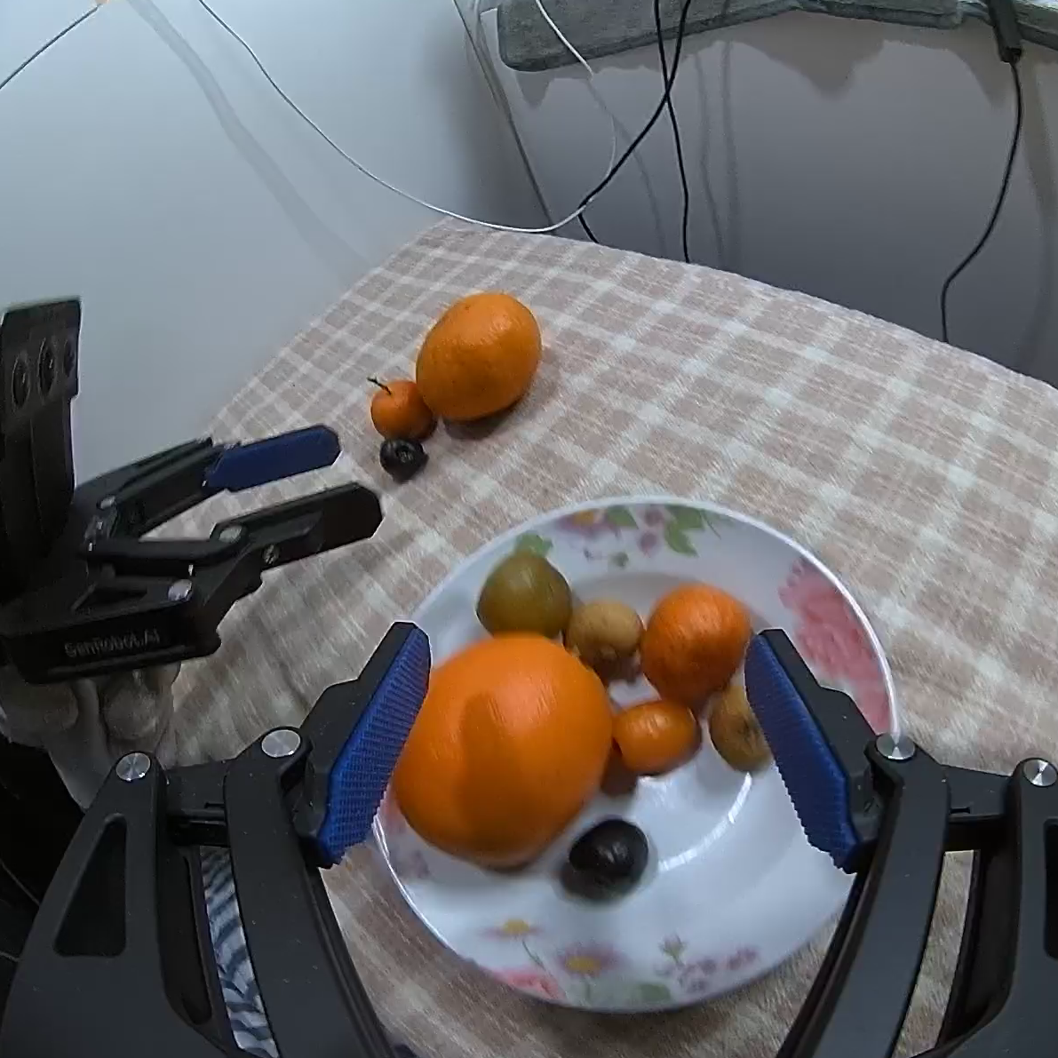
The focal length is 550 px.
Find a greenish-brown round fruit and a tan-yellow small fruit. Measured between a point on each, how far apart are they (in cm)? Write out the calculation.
Greenish-brown round fruit: pixel (524, 595), depth ≈ 18.2 cm
Tan-yellow small fruit: pixel (604, 631), depth ≈ 18.2 cm
Offset in the image plane ≈ 3.0 cm
Depth offset = 18.2 - 18.2 = 0.0 cm
Total distance = √(offset in the image plane² + depth offset²) = √(3.0² + 0.0²) = 3.0 cm
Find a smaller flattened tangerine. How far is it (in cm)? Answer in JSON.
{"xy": [656, 733], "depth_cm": 16.0}
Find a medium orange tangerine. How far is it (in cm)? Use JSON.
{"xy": [696, 640], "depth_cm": 15.9}
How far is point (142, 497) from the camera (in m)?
0.163
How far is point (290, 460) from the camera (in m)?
0.207
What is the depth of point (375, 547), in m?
0.270
